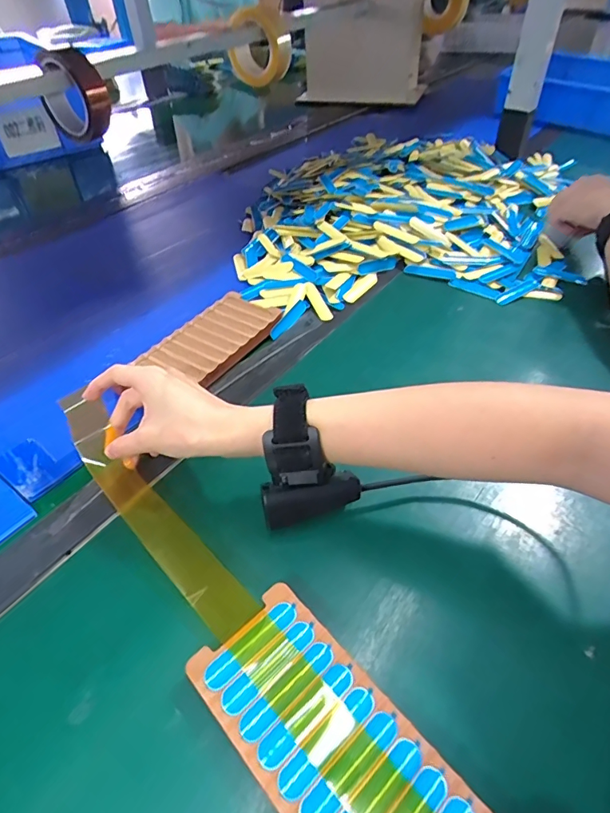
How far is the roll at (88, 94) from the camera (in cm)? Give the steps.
Edge pixels: (74, 48), (74, 141)
Real span ≈ 12.0 cm
Span in the image = 141 - 48 = 93 px
Focal length ≈ 470 px
Distance = focal length × real span / span in the image = 470 × 12.0 / 93 = 60.6 cm
